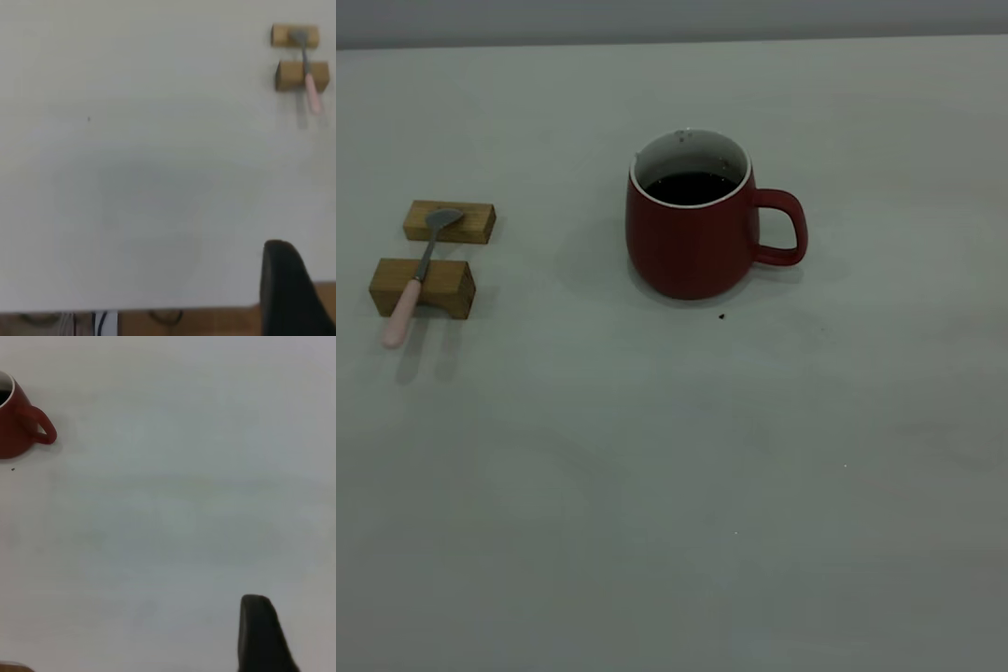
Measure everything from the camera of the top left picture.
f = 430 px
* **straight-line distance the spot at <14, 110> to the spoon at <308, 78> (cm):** 37.4
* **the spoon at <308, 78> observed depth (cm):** 52.6
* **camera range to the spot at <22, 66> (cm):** 59.4
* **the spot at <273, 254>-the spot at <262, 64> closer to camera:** spot at <273, 254>
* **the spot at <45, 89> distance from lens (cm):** 57.7
